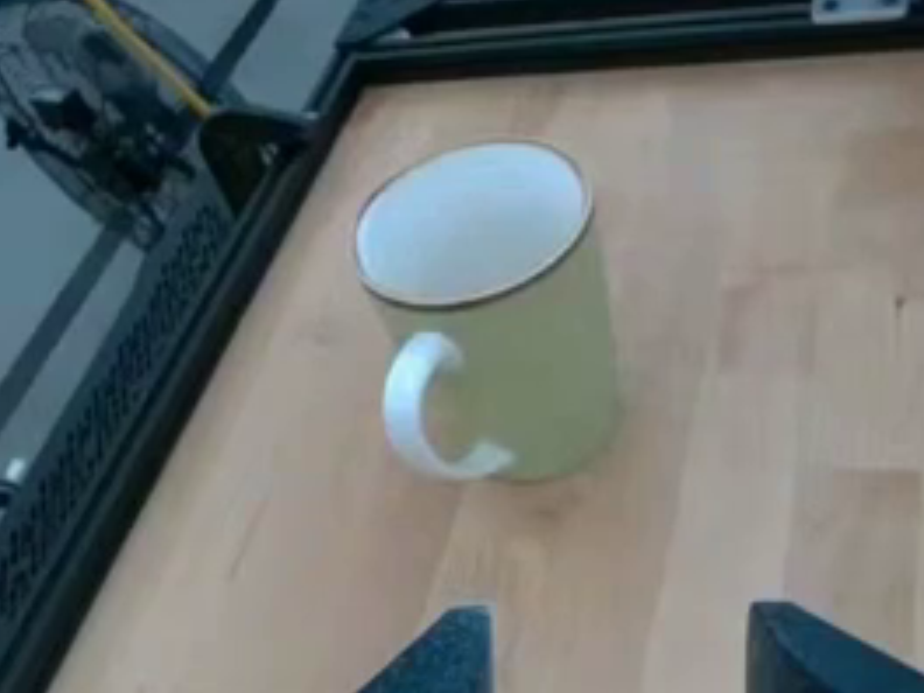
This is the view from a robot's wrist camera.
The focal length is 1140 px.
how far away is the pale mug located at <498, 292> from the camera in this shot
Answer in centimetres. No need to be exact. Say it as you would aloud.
Forty centimetres.
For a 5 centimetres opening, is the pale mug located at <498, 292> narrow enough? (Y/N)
N.
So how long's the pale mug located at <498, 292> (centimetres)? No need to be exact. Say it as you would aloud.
Fourteen centimetres.
